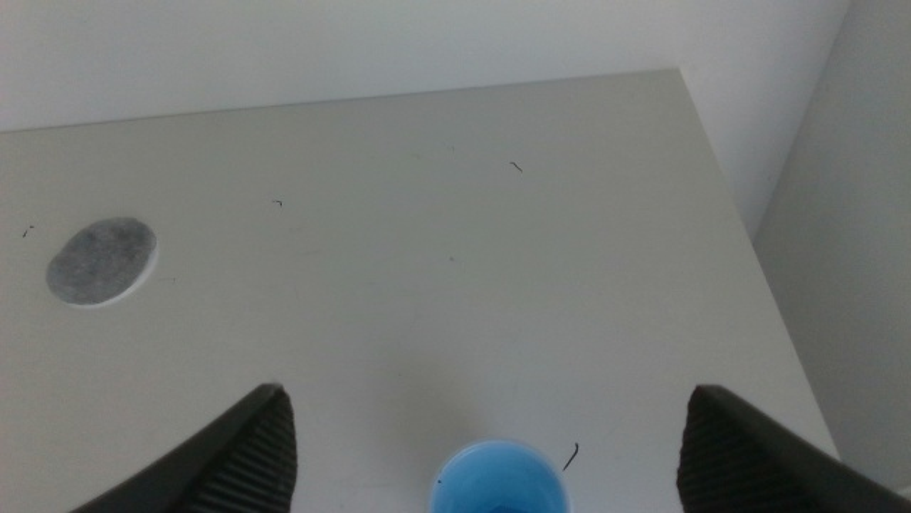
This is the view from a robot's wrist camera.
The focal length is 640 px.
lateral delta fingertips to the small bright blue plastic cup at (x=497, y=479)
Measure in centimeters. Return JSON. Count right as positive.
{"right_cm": 1.6}
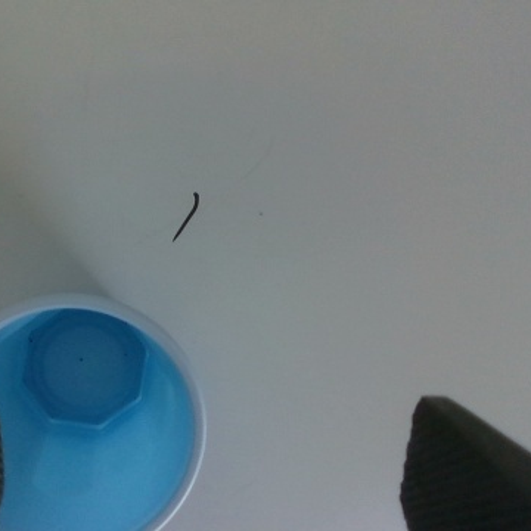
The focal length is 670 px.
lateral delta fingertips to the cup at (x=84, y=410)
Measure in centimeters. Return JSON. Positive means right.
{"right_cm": -3.9}
